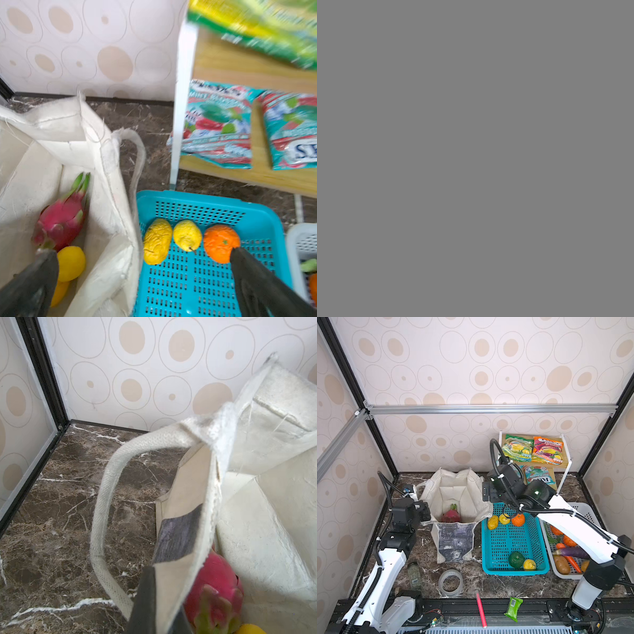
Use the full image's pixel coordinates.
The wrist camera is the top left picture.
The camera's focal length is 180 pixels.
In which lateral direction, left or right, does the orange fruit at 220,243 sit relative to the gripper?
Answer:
Right
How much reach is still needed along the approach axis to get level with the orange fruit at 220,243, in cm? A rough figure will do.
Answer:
About 17 centimeters
